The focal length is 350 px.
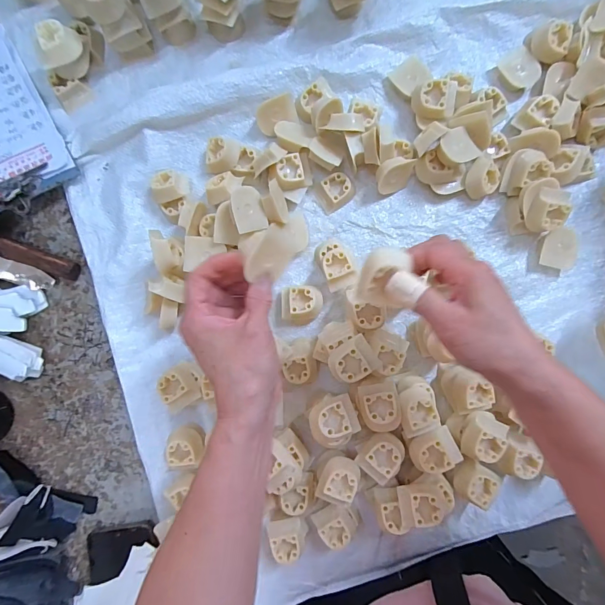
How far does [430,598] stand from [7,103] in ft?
2.341

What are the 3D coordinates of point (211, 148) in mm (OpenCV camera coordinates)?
(-106, -178, 412)

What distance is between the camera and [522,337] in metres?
0.221

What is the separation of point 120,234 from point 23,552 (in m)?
0.363

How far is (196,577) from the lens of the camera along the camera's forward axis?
22.9 cm

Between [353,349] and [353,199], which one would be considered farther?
[353,199]

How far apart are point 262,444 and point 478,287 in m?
0.185

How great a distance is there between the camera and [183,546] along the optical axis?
0.236m

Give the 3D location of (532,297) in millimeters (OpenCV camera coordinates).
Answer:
(268, -6, 413)

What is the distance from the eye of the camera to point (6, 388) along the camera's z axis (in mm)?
430

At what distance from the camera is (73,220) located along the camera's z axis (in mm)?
425

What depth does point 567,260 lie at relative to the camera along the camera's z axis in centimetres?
40.4

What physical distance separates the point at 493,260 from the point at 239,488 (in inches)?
14.34

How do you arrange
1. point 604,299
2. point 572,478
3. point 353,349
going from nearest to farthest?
point 572,478, point 353,349, point 604,299

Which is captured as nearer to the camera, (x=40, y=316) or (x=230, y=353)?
(x=230, y=353)

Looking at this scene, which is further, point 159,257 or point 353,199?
point 353,199

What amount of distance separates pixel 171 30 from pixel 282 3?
13.5 cm

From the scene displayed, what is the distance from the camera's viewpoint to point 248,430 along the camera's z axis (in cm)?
24.5

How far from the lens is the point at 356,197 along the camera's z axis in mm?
422

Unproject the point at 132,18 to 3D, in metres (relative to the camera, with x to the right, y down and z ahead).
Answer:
(-0.189, -0.316, 0.395)

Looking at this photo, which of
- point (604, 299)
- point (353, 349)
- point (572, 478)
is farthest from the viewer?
point (604, 299)

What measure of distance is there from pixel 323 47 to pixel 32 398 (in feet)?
1.795

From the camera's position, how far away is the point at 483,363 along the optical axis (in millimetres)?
229
